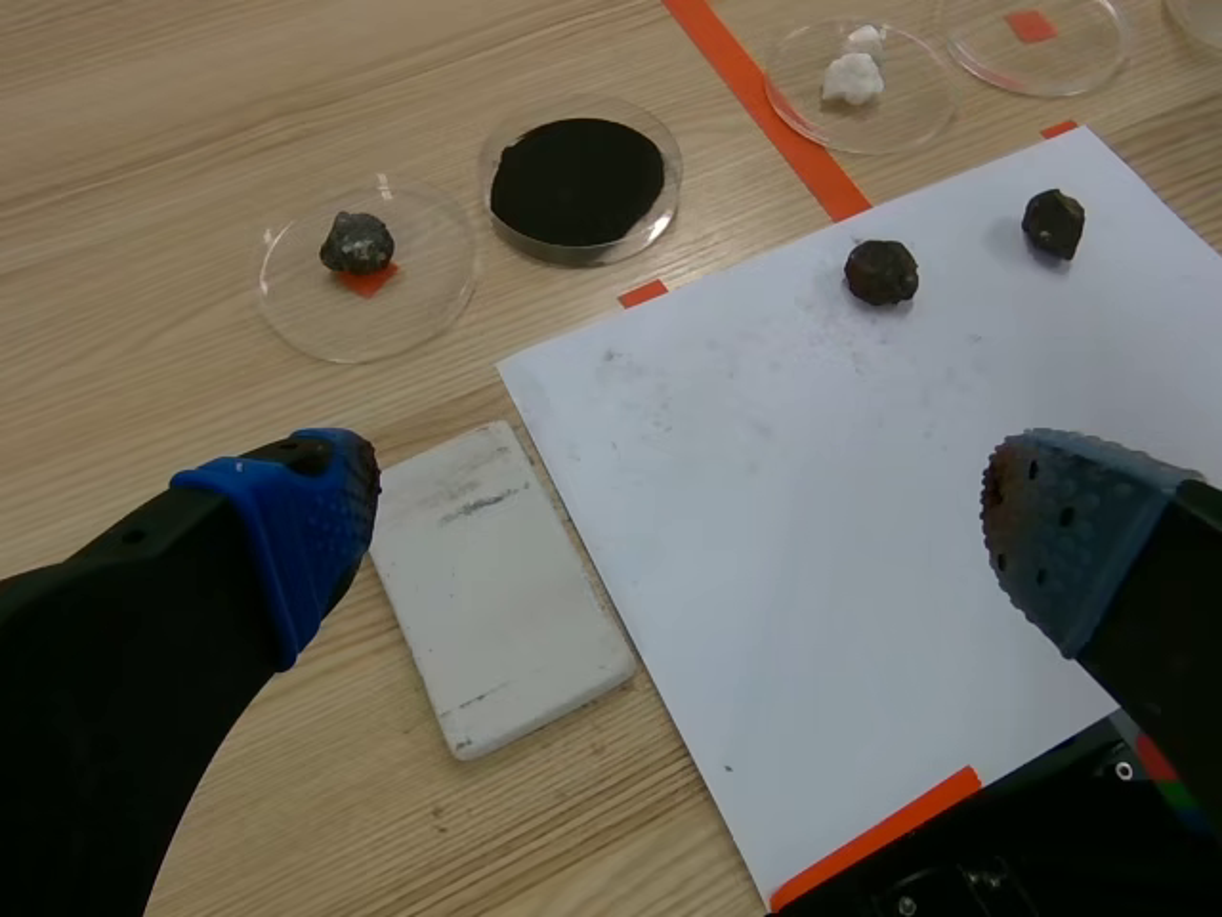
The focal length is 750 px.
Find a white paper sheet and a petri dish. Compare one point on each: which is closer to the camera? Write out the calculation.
White paper sheet: at (766, 447), depth ~ 27.9 cm
Petri dish: at (909, 113), depth ~ 35.0 cm
Comparison: 27.9 < 35.0
Closer to the camera: white paper sheet
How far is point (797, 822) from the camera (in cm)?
22.6
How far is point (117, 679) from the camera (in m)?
0.066
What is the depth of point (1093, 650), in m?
0.087
